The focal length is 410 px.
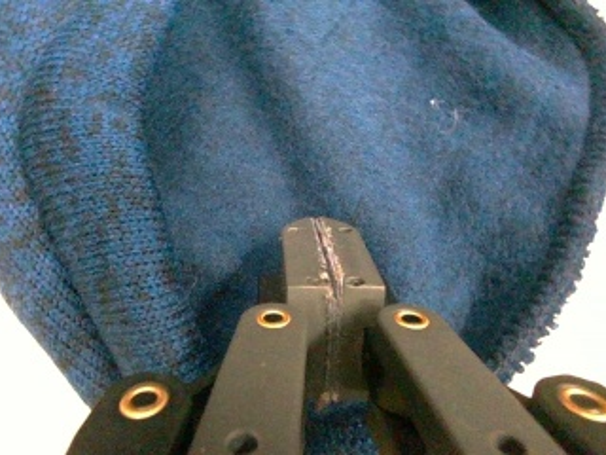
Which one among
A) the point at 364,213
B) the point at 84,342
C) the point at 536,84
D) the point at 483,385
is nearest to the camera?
the point at 483,385

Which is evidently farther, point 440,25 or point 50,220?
point 440,25

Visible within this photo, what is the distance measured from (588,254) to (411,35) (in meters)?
0.086

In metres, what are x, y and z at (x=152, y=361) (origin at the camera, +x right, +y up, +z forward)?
(-0.031, -0.028, 0.084)

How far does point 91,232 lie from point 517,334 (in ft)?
0.341

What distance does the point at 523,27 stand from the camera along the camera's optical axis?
5.85 inches

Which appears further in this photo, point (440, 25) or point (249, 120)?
point (440, 25)

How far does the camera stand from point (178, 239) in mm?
100

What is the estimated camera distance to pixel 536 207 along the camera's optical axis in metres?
0.120

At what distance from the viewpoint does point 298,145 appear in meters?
0.114

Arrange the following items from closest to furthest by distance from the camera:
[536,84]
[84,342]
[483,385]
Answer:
[483,385], [84,342], [536,84]

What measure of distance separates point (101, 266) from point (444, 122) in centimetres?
10.7

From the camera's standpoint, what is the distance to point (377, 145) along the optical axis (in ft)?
0.395

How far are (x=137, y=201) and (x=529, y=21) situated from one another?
147 mm

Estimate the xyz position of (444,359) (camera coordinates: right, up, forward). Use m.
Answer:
(0.021, -0.020, 0.063)

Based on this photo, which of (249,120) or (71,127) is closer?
(71,127)

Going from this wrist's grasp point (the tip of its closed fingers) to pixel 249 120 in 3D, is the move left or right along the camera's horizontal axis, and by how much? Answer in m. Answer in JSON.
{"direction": "left", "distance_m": 0.019}

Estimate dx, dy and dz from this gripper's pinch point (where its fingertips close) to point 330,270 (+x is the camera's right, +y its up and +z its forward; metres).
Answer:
(0.002, -0.001, -0.029)

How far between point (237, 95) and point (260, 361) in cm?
8.2

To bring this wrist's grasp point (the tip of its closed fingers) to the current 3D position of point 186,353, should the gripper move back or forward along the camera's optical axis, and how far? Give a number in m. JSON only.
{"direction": "back", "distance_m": 0.027}

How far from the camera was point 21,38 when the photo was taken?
9.6 centimetres

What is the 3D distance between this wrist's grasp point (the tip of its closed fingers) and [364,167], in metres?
0.027

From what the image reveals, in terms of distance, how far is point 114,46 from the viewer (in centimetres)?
10.4

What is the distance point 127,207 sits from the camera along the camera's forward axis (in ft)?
0.296

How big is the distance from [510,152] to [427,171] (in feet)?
0.088

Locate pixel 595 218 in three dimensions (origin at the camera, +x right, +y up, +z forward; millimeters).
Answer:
(81, 2, 117)

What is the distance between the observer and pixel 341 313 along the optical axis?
0.081m
